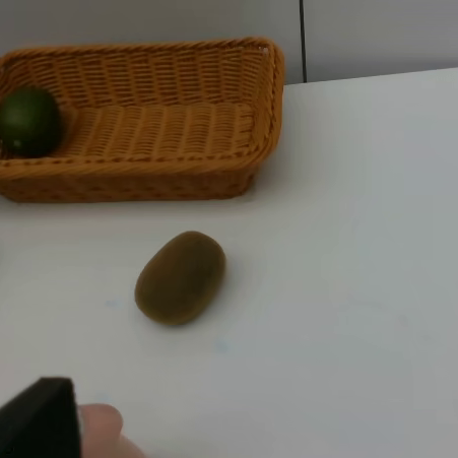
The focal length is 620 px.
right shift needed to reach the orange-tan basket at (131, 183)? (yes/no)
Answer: No.
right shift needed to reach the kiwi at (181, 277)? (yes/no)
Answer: No.
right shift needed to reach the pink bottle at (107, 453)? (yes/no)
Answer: No.
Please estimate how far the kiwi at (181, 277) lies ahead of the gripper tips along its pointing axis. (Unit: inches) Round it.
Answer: It's 12 in.
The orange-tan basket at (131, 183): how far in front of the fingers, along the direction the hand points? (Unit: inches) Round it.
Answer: About 17 in, forward only.
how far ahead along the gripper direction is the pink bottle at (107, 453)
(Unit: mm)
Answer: I'd say 173 mm.
